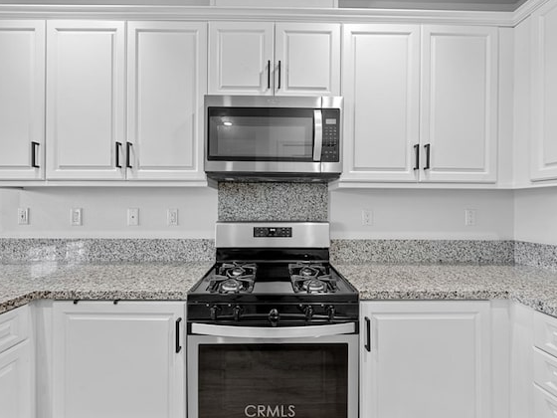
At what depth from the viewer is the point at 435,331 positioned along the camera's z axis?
1581 mm

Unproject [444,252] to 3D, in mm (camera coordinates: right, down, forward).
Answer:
(1080, 282, 2290)

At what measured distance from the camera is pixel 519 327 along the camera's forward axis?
1.55 metres

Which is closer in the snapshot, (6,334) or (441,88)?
(6,334)

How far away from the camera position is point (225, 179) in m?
2.14

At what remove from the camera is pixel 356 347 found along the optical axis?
156 cm

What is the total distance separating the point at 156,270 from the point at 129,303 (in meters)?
0.43

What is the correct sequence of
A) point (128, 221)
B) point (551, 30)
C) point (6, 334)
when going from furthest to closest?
point (128, 221) → point (551, 30) → point (6, 334)

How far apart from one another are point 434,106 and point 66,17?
210 centimetres

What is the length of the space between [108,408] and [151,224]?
1079mm

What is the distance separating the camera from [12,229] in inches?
88.1

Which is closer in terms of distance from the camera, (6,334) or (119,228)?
(6,334)

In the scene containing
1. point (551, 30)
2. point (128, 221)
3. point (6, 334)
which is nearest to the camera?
point (6, 334)

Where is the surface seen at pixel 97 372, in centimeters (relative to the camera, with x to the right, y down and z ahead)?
(-80, 72, 152)

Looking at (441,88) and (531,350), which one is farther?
(441,88)

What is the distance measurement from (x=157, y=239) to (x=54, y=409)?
1.02 metres

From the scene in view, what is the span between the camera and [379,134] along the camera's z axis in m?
1.96

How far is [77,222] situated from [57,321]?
88 cm

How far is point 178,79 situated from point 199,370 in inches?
58.9

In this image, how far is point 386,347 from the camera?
5.15ft

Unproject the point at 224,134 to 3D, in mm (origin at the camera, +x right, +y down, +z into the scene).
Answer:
(-293, -399, 1862)

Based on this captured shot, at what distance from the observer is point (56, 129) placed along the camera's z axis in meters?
1.90

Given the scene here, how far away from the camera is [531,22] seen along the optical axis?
6.17ft
